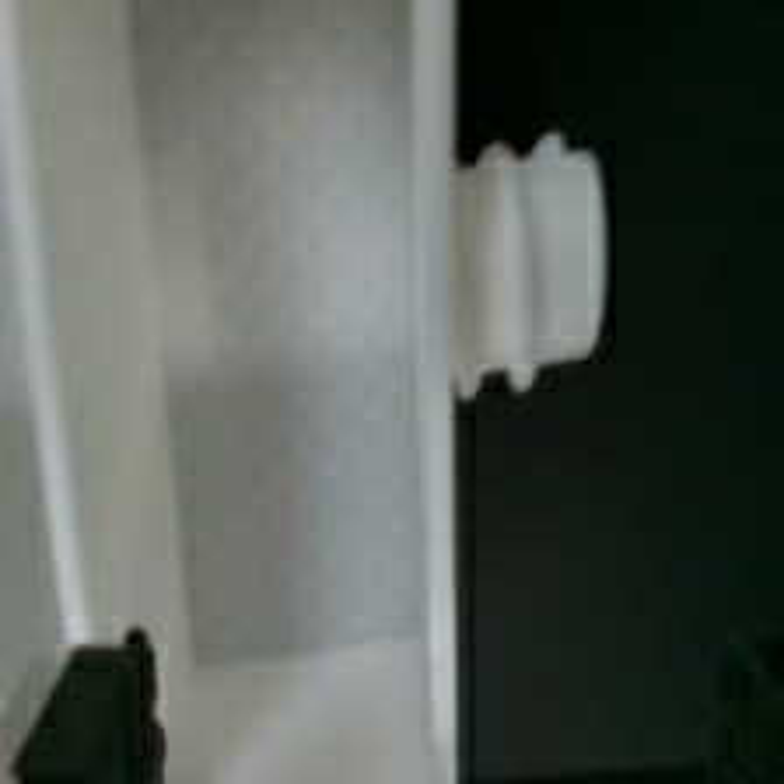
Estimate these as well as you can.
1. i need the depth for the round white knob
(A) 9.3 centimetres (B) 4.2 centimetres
(A)
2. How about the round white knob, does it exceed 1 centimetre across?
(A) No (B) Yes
(B)
